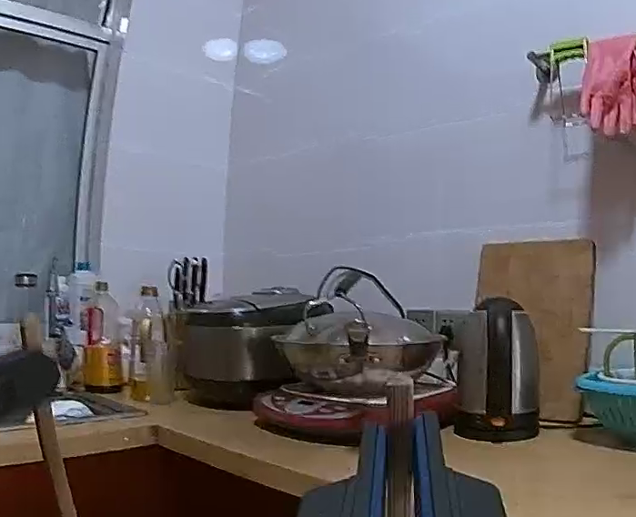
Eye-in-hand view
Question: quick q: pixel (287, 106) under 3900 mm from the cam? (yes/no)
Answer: Yes

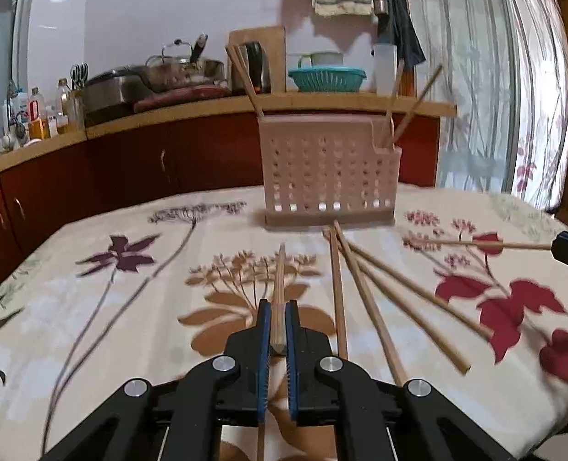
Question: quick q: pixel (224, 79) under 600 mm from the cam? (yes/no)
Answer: No

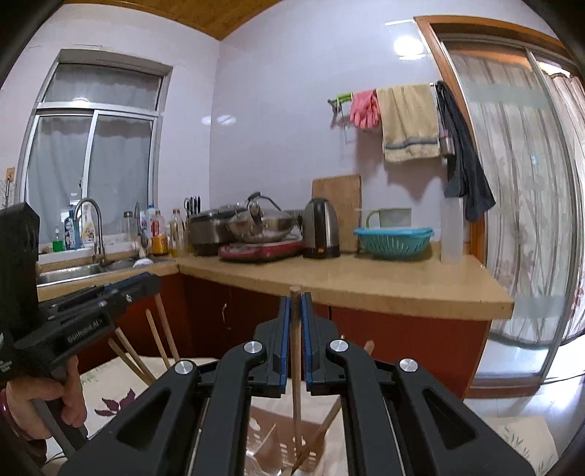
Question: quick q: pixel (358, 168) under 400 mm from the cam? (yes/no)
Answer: No

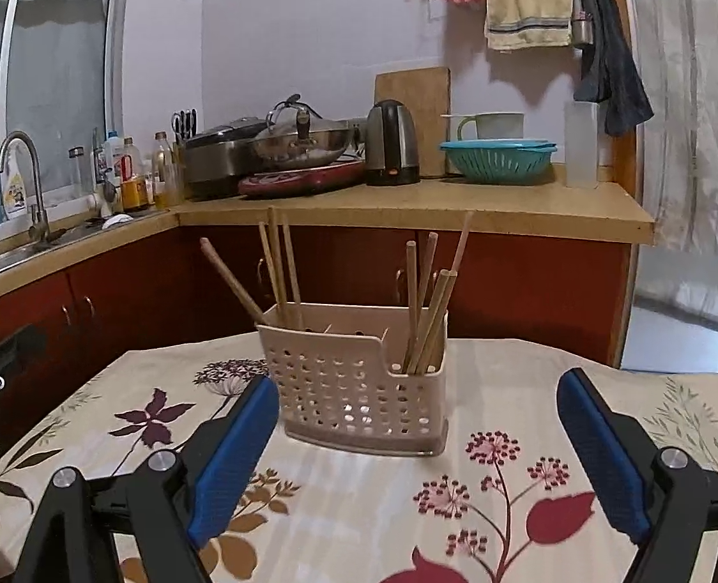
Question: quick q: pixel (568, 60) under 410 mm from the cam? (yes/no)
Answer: No

